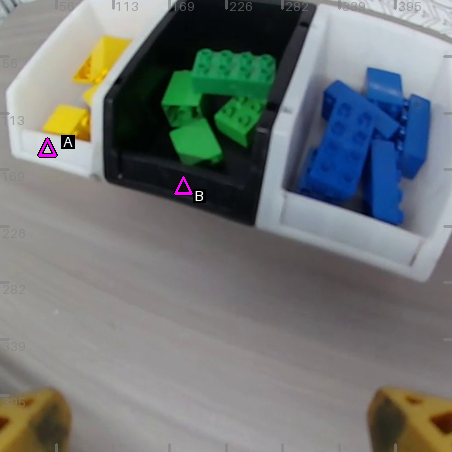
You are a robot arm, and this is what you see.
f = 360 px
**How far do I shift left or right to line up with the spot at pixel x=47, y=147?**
Left 0.151 m

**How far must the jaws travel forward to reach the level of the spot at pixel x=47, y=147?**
0.217 m

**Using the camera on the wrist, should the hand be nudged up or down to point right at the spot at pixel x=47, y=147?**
Up

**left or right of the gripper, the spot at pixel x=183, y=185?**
Left

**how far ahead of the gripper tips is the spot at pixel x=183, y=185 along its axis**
0.170 m

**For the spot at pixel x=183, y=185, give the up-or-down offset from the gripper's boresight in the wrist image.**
Up 0.007 m

